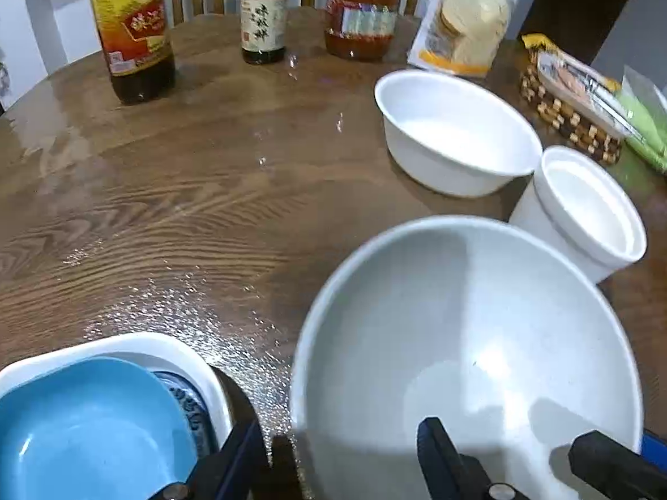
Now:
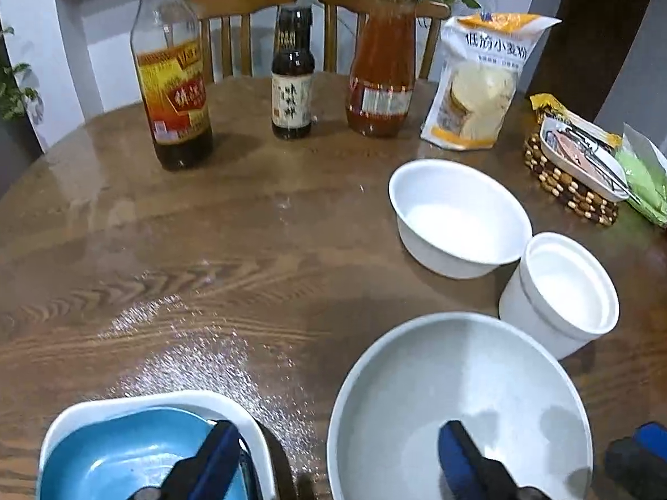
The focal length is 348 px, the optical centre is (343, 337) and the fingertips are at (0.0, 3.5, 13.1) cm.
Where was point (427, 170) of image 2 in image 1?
[418, 80]
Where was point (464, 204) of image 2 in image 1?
[461, 114]
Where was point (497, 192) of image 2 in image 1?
[497, 106]
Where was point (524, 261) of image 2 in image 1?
[539, 173]
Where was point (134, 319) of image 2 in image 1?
[79, 260]
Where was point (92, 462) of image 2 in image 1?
[27, 434]
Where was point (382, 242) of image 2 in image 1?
[367, 159]
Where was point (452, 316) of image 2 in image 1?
[451, 223]
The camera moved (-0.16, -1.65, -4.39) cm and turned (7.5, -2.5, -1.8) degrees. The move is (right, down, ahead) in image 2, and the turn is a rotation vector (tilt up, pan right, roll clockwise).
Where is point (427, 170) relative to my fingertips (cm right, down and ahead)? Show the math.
In image 1: (418, 80)
Lens distortion: too large to triangulate
Estimated depth ~ 26.5 cm
Right of the camera ~ 7.1 cm
Down from the camera ~ -14.2 cm
From the fingertips = (right, down, depth) - fingertips = (7.1, -14.2, 26.5) - (0.0, 3.5, 13.1) = (7.1, -17.7, 13.4) cm
Between the fingers? no
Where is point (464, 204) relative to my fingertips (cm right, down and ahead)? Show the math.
In image 1: (461, 114)
Lens distortion: too large to triangulate
Estimated depth ~ 28.4 cm
Right of the camera ~ 10.8 cm
Down from the camera ~ -12.0 cm
From the fingertips = (right, down, depth) - fingertips = (10.8, -12.0, 28.4) - (0.0, 3.5, 13.1) = (10.8, -15.5, 15.3) cm
Between the fingers? no
